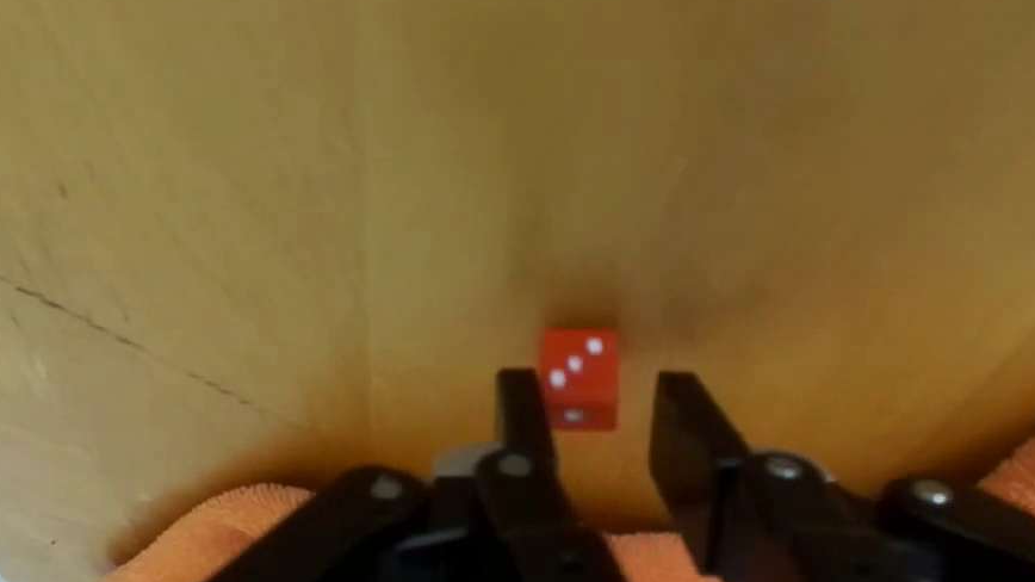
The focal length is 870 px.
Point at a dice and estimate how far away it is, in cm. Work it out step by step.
Location: (580, 366)
Endpoints: (578, 328), (578, 431)
Apparent span = 431 - 328 = 103 px
Physical span ≈ 2.0 cm
Distance = focal length · physical span / apparent span = 870 · 2.0 / 103 = 16.9 cm
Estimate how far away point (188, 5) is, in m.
0.126
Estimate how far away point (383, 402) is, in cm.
20.9
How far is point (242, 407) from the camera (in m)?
0.217
